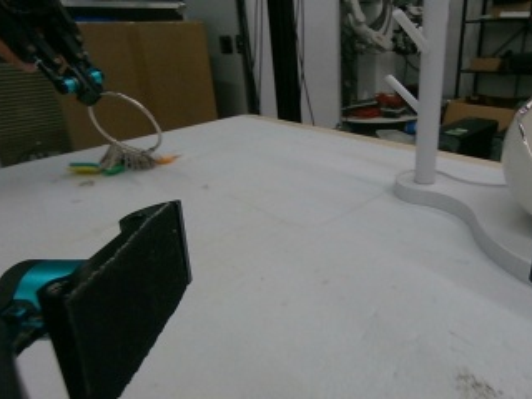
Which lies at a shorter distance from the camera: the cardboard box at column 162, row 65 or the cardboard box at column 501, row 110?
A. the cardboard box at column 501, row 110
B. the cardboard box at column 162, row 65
B

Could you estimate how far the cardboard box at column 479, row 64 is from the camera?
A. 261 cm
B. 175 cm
A

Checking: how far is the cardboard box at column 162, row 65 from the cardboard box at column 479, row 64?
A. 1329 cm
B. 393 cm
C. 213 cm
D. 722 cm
C

